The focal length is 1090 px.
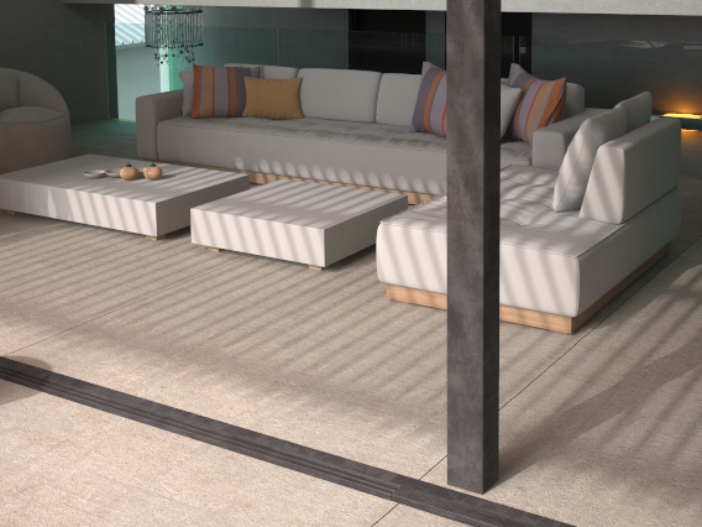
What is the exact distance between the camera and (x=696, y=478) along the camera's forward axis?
12.2ft

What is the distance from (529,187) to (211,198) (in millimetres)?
1998

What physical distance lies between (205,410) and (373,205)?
7.45ft

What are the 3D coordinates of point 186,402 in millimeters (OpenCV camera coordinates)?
(-629, 521, 4254)

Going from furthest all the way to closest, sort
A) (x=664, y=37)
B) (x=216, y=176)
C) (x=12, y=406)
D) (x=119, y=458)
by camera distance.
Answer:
(x=664, y=37)
(x=216, y=176)
(x=12, y=406)
(x=119, y=458)

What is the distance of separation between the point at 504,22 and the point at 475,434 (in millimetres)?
6760

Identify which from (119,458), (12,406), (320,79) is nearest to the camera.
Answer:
(119,458)

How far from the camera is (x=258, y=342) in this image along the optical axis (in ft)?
16.0

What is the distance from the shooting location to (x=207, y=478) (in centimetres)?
373

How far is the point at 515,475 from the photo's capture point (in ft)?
12.2

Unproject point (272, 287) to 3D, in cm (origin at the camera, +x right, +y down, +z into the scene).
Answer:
(-40, 12, 559)

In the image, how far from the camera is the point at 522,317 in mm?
5012

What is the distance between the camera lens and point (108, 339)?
489 cm

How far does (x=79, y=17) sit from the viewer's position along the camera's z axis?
33.7ft

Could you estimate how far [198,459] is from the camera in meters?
3.86

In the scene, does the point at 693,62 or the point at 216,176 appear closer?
the point at 216,176

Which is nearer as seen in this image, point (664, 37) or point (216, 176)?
point (216, 176)

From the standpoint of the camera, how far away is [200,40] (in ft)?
32.5

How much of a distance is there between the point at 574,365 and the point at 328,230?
1.62 metres

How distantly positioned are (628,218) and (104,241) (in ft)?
9.79

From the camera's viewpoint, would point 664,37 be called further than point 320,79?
Yes

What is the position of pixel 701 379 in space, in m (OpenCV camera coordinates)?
(1.36, 0.44, 4.48)

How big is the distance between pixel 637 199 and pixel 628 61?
2.84 meters
